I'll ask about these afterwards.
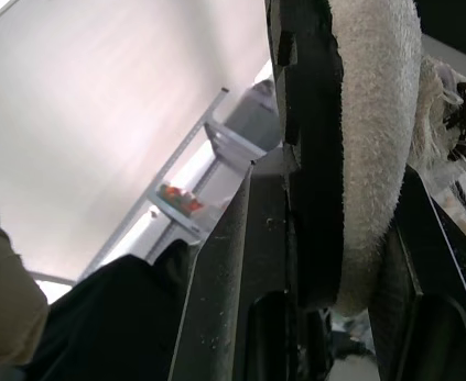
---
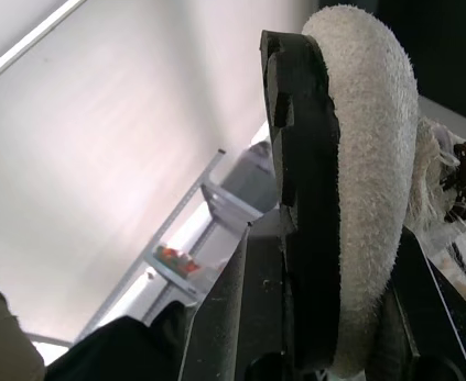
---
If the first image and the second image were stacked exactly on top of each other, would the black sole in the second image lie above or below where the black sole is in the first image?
below
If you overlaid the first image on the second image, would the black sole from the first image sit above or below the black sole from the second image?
above
